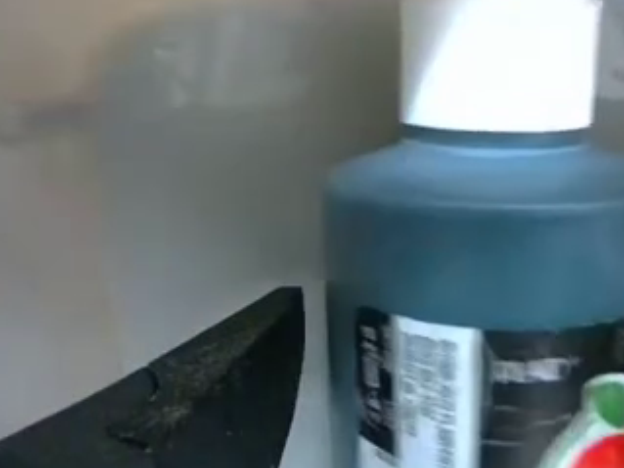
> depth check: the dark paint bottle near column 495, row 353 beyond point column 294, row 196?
no
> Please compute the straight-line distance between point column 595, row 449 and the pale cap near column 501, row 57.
51 mm
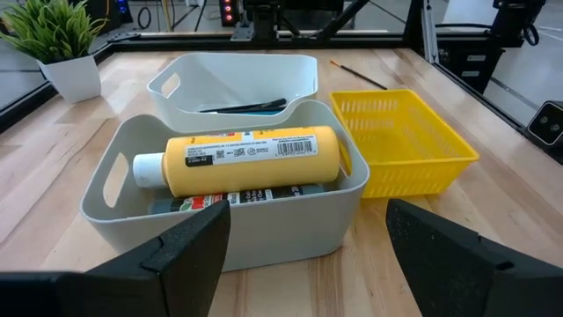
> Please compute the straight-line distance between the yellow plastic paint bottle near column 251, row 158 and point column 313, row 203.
62 mm
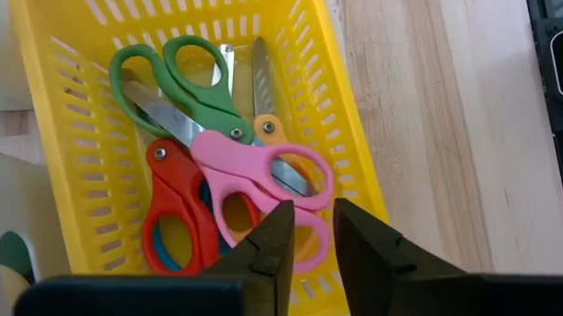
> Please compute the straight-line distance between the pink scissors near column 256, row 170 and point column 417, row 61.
139 mm
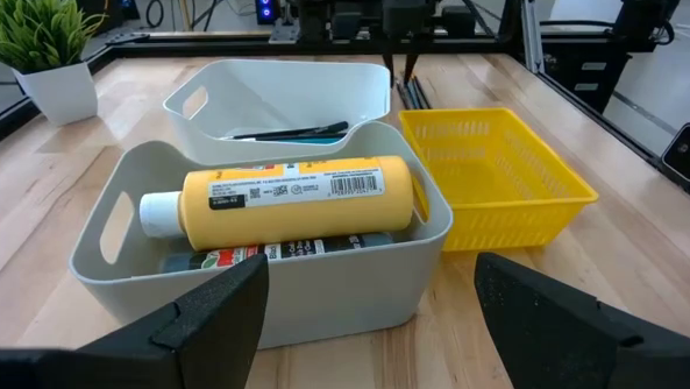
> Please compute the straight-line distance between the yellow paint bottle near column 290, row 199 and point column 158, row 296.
85 mm
